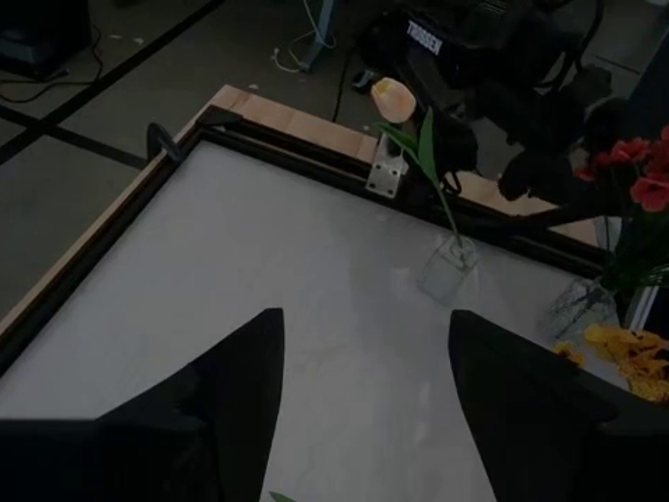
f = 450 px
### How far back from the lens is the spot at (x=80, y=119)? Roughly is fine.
1.95 meters

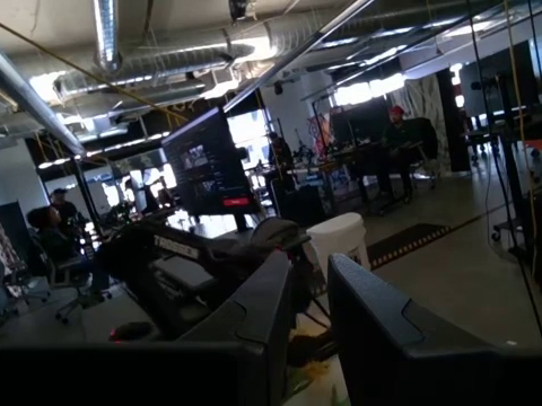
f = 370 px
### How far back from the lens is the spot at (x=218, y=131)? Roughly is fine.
1.18 meters

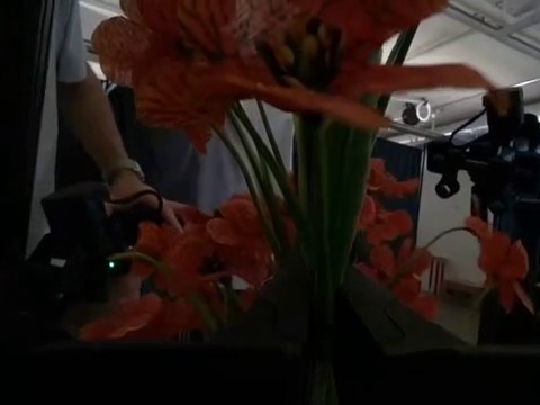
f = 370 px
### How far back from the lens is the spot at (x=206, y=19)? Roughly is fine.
0.09 meters

